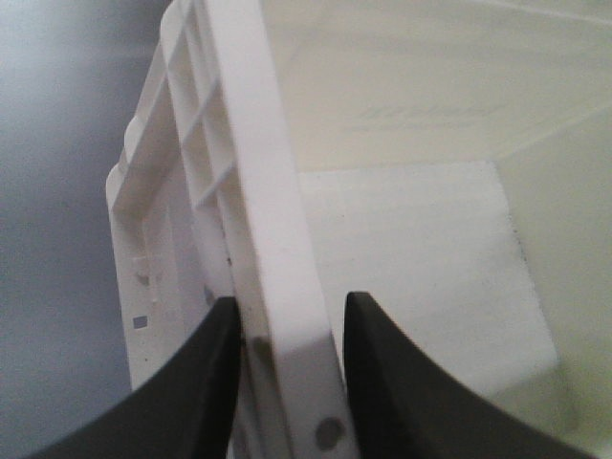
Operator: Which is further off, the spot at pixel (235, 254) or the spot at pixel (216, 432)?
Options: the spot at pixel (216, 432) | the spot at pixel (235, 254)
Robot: the spot at pixel (235, 254)
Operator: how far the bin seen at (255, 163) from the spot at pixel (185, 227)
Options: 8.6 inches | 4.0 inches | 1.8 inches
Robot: 4.0 inches
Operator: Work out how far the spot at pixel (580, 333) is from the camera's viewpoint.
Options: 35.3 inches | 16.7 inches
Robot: 16.7 inches
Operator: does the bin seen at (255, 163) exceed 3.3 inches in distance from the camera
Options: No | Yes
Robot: Yes
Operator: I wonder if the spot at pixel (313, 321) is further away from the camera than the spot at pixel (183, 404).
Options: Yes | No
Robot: Yes
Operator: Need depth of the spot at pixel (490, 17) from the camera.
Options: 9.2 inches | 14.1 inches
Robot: 9.2 inches
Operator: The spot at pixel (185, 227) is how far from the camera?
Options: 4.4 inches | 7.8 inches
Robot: 7.8 inches
